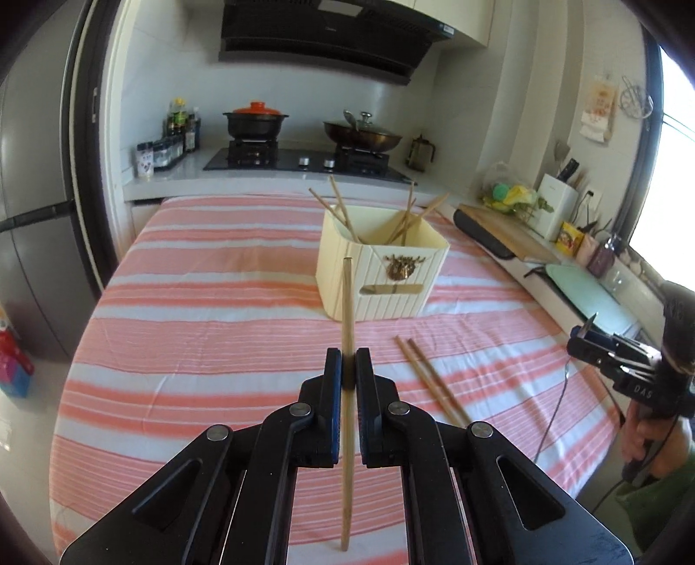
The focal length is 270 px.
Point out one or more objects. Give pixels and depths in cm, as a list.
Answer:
- pink-and-white striped cloth [196, 304]: 33.8 cm
- single pale wooden chopstick [346, 313]: 14.1 cm

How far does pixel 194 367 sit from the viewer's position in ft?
0.867

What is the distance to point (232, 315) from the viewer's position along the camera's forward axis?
340 mm

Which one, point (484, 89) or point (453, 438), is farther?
point (484, 89)

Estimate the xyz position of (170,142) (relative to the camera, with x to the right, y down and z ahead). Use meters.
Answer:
(-0.585, -0.484, 0.657)

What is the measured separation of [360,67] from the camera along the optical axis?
898 mm

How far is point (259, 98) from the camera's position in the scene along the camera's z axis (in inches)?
37.49

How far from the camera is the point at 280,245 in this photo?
0.502m

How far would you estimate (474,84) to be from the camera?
0.816m

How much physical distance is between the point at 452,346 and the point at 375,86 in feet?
4.154

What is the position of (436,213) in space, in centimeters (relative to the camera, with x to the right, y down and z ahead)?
(31.6, -26.0, 87.2)

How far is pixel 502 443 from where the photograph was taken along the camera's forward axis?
5.5 cm

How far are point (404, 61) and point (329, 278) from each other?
116.1 centimetres

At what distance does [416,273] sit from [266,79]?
1161 mm

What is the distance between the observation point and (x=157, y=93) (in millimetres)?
614

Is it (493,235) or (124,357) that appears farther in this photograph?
(493,235)

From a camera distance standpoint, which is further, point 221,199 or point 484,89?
point 484,89

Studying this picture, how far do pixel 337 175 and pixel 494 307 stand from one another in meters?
0.614
